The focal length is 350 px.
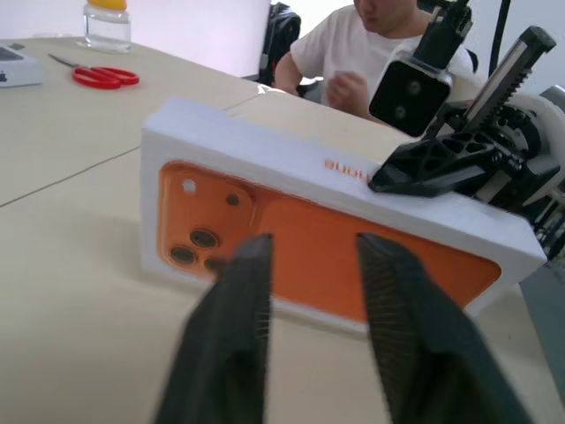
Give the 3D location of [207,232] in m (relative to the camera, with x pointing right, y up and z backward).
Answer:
(-0.040, -0.010, -0.182)

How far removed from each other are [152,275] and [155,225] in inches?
2.10

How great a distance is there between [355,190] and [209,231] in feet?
0.256

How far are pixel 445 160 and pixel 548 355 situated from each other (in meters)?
0.202

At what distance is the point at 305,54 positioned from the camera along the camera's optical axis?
3.263 feet

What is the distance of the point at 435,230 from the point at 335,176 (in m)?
0.051

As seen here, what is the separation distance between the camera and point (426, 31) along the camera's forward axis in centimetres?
21.0

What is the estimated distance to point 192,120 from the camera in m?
0.165

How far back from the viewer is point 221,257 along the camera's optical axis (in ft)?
0.628

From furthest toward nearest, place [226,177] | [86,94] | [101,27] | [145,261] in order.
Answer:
[101,27], [86,94], [145,261], [226,177]

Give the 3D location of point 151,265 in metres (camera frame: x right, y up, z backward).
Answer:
(-0.080, -0.031, -0.210)

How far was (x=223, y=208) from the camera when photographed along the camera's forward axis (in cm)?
16.8

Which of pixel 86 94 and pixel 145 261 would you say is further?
pixel 86 94

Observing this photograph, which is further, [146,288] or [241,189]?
[146,288]

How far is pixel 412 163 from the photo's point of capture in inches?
6.30

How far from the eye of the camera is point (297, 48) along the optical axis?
1004mm

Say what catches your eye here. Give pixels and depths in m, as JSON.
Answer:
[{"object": "person", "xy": [371, 53], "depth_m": 0.936}]

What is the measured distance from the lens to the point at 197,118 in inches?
6.60
